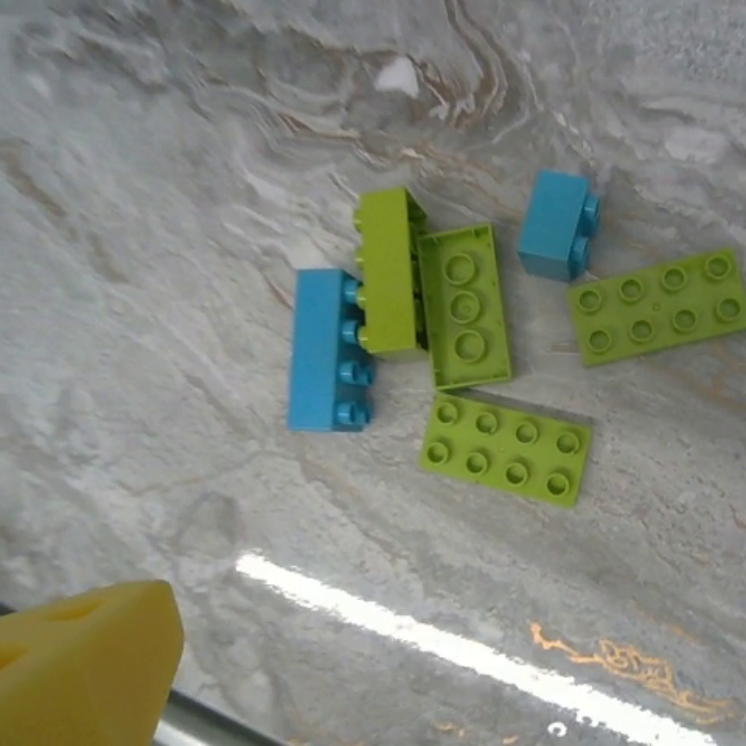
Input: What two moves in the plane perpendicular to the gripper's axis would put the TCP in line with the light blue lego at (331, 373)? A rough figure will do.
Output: Left 5 cm / down 3 cm.
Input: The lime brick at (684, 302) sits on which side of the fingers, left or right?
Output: Right.
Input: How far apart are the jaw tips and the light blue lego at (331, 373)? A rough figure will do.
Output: 15 cm.
